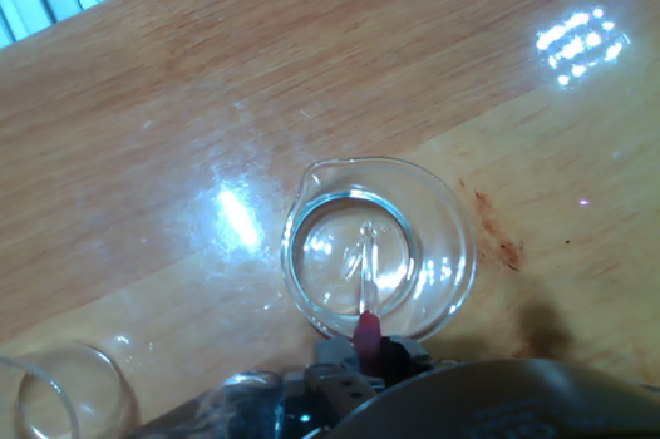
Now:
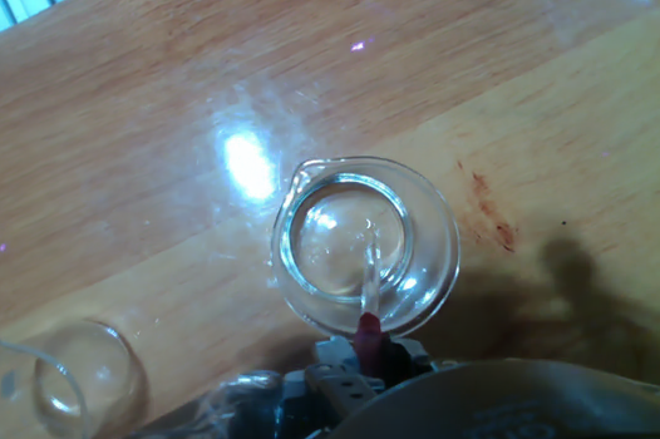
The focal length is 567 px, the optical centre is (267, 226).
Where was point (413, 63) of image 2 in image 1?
[413, 84]
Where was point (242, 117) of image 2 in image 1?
[243, 135]
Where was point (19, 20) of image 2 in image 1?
[19, 38]
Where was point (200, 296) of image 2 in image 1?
[197, 318]
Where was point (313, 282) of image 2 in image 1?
[315, 301]
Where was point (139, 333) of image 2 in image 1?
[132, 357]
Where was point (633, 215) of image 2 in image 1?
[635, 234]
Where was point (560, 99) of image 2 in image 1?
[557, 120]
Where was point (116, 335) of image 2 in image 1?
[107, 360]
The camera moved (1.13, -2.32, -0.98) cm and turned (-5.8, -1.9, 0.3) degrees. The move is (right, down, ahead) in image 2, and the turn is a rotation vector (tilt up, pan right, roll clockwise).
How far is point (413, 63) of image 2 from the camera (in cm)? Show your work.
In image 1: (413, 84)
Lens distortion: small
Corrected for the turn = (413, 84) rotated by (5.8, 1.9, -0.3) degrees = (437, 19)
Parallax in y = 19 - 63 = -44 px
Pixels from centre = 19 - 226 = -207 px
Depth = (focal length · move down - pixels from centre · move ahead) / parallax = (567 · (-2.32) - (-207) · (-0.98)) / (-44) = (-1315.44 - 202.86) / (-44) = -1518.3 / (-44) = 34.5 cm
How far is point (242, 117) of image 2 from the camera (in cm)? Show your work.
In image 1: (243, 135)
Lens distortion: small
Corrected for the turn = (243, 135) rotated by (5.8, 1.9, -0.3) degrees = (261, 75)
Parallax in y = 75 - 117 = -42 px
Pixels from centre = 75 - 226 = -151 px
Depth = (focal length · move down - pixels from centre · move ahead) / parallax = (567 · (-2.32) - (-151) · (-0.98)) / (-42) = (-1315.44 - 147.98) / (-42) = -1463.42 / (-42) = 34.8 cm
